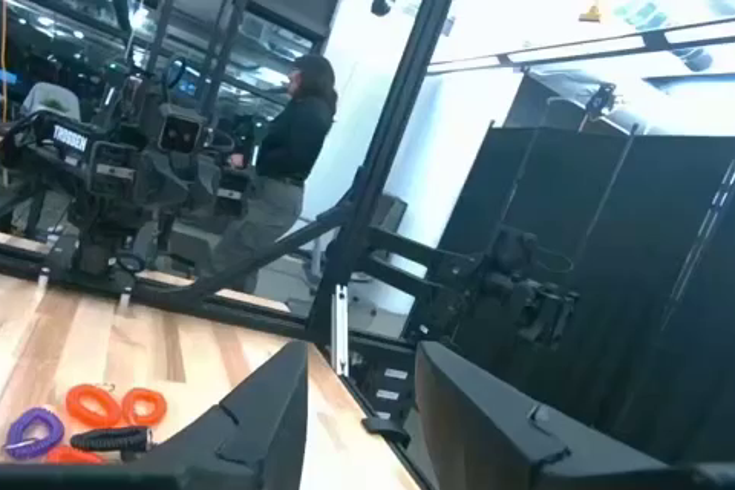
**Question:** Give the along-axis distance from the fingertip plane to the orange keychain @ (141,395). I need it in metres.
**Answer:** approx. 0.333 m

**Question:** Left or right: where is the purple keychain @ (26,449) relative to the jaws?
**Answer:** left

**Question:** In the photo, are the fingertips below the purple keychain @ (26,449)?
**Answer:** no

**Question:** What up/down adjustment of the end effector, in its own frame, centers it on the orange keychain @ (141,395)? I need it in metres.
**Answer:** down 0.225 m

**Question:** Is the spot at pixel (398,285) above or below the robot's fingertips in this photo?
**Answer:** above

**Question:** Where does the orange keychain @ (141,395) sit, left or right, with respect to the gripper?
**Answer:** left

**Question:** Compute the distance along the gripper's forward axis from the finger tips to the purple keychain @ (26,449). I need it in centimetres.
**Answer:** approx. 21.1 cm

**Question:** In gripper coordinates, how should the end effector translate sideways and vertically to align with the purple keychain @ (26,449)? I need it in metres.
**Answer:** left 0.235 m, down 0.194 m

